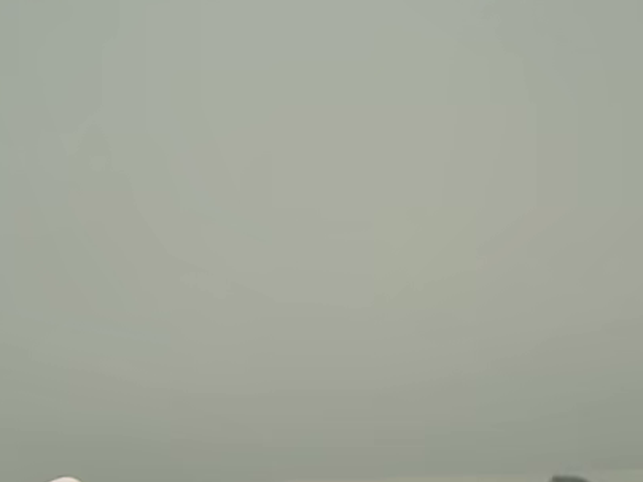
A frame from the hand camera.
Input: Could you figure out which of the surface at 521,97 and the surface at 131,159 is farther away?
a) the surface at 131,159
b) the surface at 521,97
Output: a) the surface at 131,159
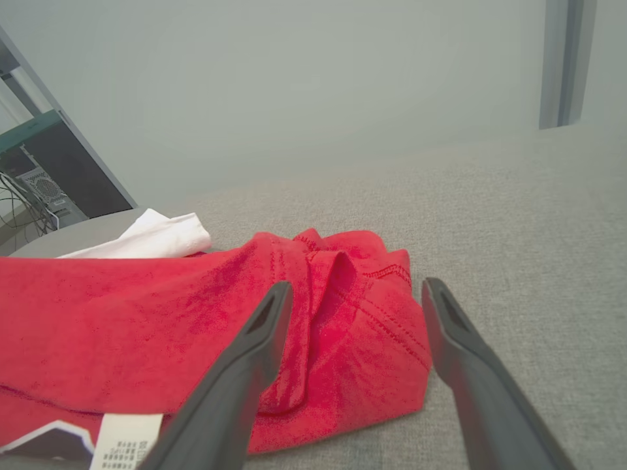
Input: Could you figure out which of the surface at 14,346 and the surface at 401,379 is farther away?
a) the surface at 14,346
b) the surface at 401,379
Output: a) the surface at 14,346
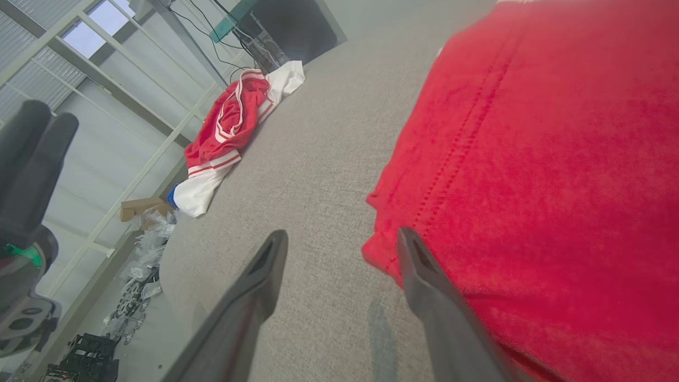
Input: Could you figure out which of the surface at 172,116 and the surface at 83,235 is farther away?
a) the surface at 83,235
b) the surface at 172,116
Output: b) the surface at 172,116
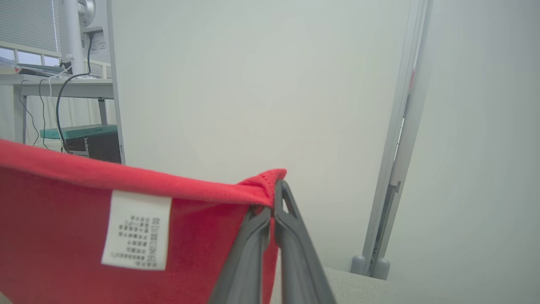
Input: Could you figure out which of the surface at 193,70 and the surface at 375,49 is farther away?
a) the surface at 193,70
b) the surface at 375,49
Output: a) the surface at 193,70
